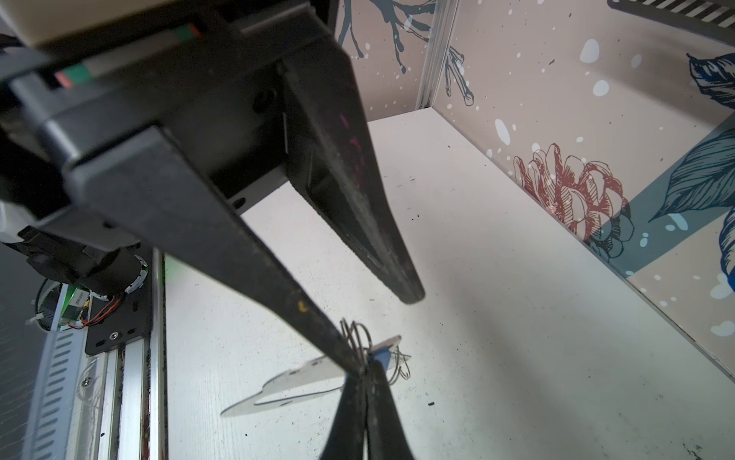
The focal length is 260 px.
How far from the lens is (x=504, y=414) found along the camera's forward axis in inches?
12.93

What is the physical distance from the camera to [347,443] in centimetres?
6.1

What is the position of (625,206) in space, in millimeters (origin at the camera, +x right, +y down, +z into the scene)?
(459, -32, 458)

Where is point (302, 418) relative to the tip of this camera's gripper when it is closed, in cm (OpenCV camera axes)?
(-7.7, 16.9, 22.1)

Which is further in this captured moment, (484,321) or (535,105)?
(535,105)

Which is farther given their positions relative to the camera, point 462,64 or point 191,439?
point 462,64

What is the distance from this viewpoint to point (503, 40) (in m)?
0.564

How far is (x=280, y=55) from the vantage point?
6.8cm

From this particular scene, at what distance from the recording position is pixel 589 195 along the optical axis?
1.641 feet

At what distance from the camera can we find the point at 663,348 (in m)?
0.389

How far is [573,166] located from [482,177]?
0.541ft

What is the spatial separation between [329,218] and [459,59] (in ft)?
2.429

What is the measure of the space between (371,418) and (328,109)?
8.0 cm

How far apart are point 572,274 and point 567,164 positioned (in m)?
0.212

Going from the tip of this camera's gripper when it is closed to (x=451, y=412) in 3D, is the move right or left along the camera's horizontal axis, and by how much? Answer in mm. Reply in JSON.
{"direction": "right", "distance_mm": 108}

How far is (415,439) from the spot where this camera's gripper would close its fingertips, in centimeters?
29.1

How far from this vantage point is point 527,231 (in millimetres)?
510

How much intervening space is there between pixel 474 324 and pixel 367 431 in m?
0.373

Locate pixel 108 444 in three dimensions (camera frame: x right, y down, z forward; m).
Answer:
(-0.291, 0.230, 0.291)

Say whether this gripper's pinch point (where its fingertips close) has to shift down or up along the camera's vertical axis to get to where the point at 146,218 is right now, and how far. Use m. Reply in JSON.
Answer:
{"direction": "up", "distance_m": 0.052}

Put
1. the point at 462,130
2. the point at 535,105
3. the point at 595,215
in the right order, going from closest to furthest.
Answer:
the point at 595,215
the point at 535,105
the point at 462,130

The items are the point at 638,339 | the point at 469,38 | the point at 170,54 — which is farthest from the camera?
the point at 469,38

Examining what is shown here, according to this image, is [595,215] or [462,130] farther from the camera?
[462,130]

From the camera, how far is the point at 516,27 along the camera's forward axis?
0.532m

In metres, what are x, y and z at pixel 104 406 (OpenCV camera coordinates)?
(-0.315, 0.202, 0.309)

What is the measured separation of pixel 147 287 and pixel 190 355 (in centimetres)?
12.6

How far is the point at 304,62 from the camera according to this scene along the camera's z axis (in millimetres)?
71
